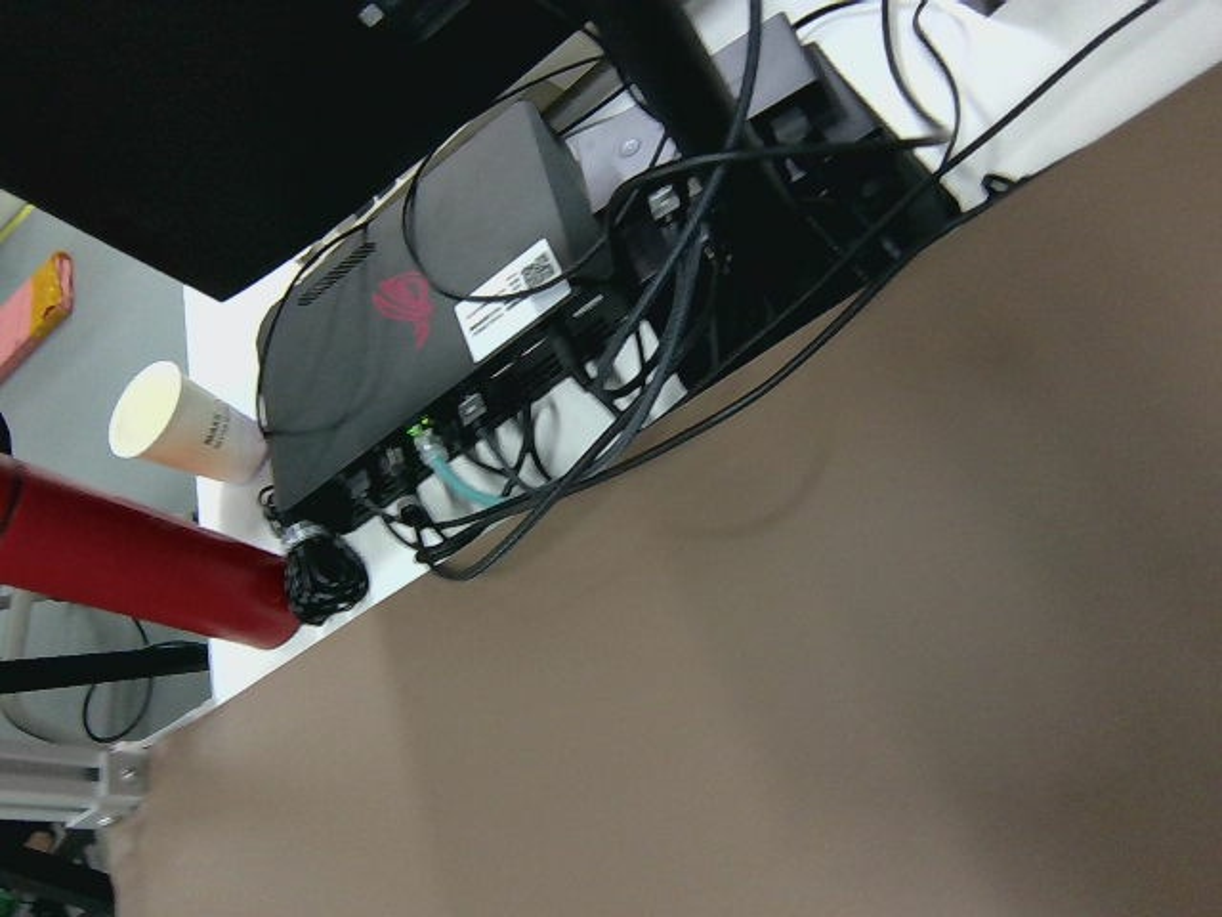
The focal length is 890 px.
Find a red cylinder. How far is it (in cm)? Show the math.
Position in the image: (83, 545)
Edges: (125, 615), (158, 513)
Apparent size = sqrt((158 - 125)^2 + (615 - 513)^2) = 107 px
Physical size ≈ 6.4 cm
Depth = focal length * physical size / apparent size = 890 * 6.4 / 107 = 53.2 cm
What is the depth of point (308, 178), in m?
0.48
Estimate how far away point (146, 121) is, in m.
0.42
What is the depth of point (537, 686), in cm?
38.8
